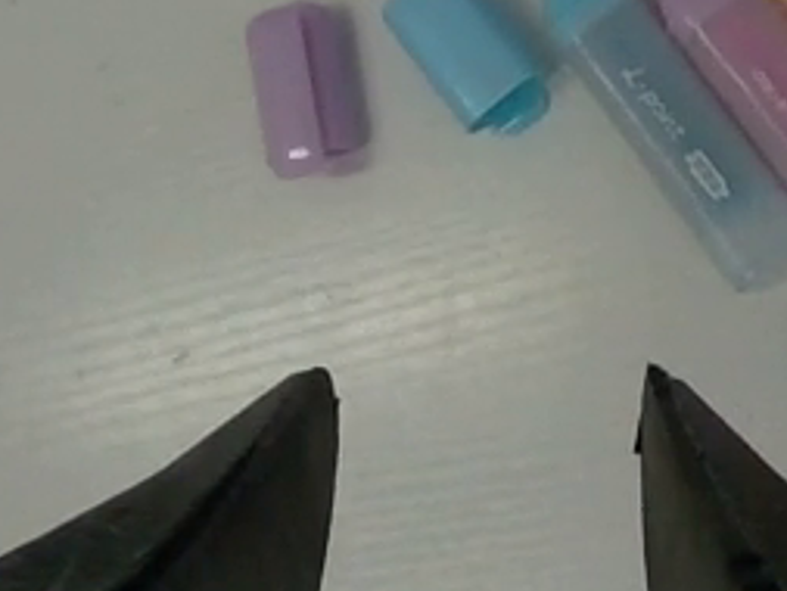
Query: Sorting by position in the frame with the lowest in the image listed first, which of the blue cap at column 449, row 23 or the light blue pen at column 704, row 163 comes first?
Result: The light blue pen.
Query: Suppose I rotate this shot 90° counterclockwise to make it portrait. Will the blue cap at column 449, row 23 sit lower or higher in the frame than the light blue pen at column 704, row 163?
Result: Lower.
Query: From the camera's view, the space between the purple cap at column 297, row 41 and the light blue pen at column 704, row 163 lies on which side of the light blue pen at column 704, row 163, right or left?
Result: Left.
